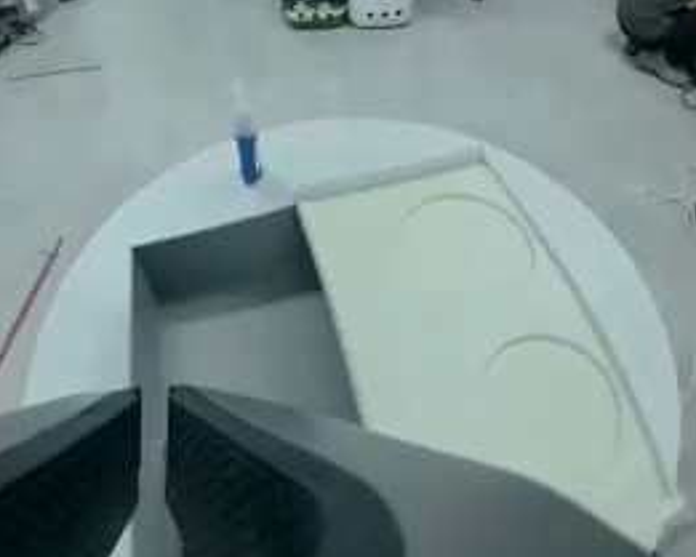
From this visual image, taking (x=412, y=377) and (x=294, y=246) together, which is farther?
(x=294, y=246)

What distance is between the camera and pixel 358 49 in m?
1.795

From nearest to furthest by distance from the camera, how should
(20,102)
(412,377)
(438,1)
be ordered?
(412,377) < (20,102) < (438,1)

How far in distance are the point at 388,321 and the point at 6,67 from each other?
9.742 feet

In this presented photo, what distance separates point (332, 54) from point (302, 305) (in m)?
1.788

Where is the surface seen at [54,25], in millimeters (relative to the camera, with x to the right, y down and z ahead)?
(-2065, -1921, 2083)

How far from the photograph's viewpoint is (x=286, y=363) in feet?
0.950

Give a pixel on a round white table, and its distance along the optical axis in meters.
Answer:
(89, 299), 0.305 meters

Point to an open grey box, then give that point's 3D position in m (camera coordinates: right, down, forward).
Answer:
(230, 310), at (-0.087, 0.027, 0.309)

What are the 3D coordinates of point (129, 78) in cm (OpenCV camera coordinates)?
(-102.8, -100.1, 164.3)

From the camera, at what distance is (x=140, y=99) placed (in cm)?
153.9

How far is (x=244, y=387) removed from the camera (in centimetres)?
28.0

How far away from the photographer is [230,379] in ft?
0.924

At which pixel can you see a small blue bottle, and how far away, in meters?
(246, 150), 0.363 meters

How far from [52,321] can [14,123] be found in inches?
75.91

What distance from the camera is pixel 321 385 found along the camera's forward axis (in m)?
0.282

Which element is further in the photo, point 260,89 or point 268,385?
point 260,89

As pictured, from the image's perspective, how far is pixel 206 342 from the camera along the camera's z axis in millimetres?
294

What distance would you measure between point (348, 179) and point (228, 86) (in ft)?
5.244

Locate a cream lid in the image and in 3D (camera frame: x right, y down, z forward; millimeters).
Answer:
(486, 299), at (78, 13, 248)

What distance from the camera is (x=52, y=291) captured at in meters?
0.986
